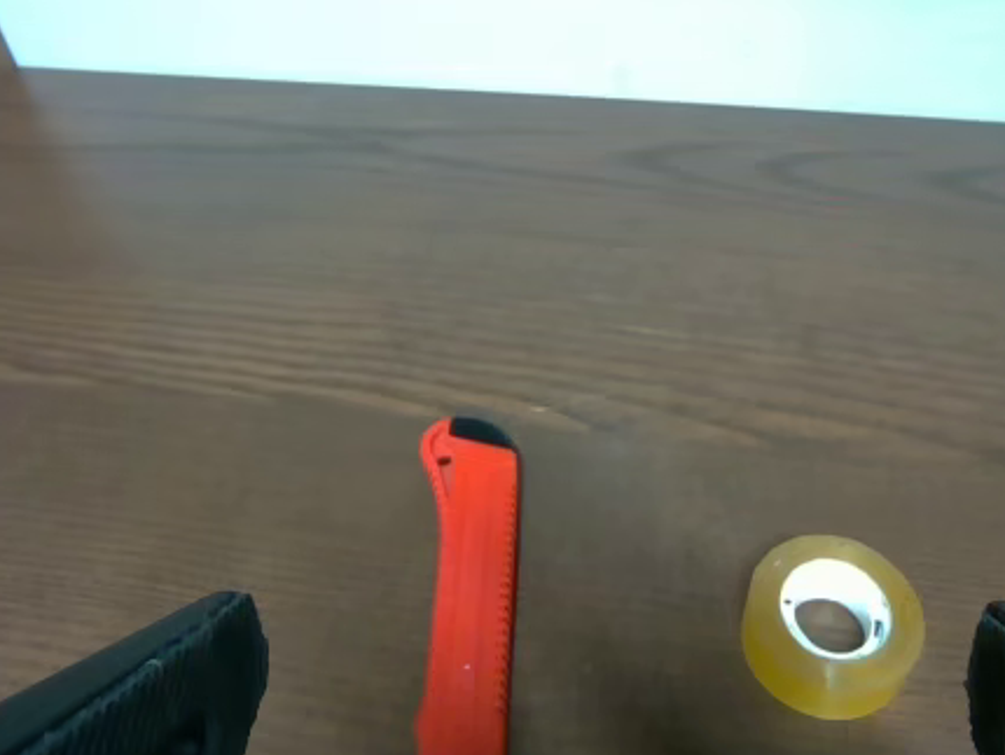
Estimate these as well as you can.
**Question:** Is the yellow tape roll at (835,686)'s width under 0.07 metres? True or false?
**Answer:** True

